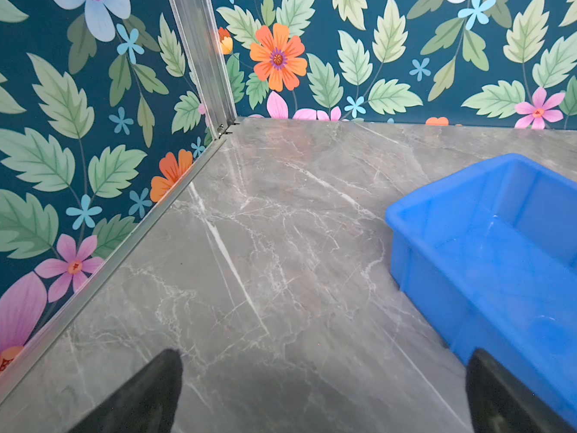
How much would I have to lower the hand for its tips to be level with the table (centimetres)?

approx. 10 cm

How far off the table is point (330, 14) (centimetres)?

approx. 13 cm

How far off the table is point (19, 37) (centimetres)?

approx. 16 cm

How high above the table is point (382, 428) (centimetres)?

approx. 0 cm

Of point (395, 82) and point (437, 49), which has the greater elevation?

point (437, 49)

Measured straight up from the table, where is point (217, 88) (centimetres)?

approx. 5 cm

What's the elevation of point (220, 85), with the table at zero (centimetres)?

approx. 5 cm

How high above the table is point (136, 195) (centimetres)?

approx. 0 cm

